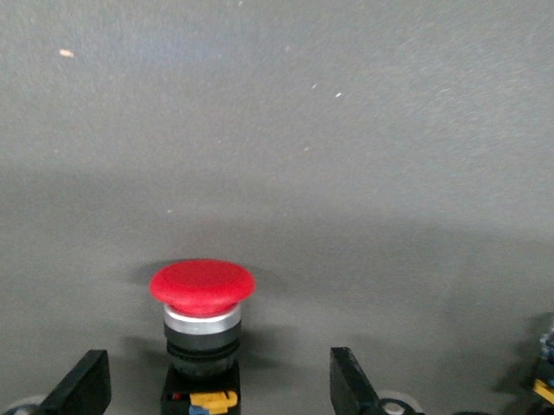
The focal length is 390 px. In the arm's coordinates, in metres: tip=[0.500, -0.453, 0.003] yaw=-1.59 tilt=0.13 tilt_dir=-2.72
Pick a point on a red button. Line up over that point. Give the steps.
Red button: pixel (203, 285)
Where the gripper would land: (221, 374)
Gap right in the image ≈ -0.005 m
Gap up in the image ≈ 0.047 m
Image right, in the arm's axes = (cos(yaw), sin(yaw)) = (cos(-1.59), sin(-1.59)) = (-0.019, -1.000)
Image up, in the arm's axes = (-sin(yaw), cos(yaw)) = (1.000, -0.019)
Move = gap right · image right + gap up · image up = -0.005 · (-0.019, -1.000) + 0.047 · (1.000, -0.019) = (0.047, 0.004) m
New position = tip + move = (0.500, -0.453) + (0.047, 0.004) = (0.547, -0.449) m
Distance to move = √(0.047² + 0.004²) = 0.047 m
Lined up to begin with (within 0.02 m)? 0.047 ≥ 0.02, so no
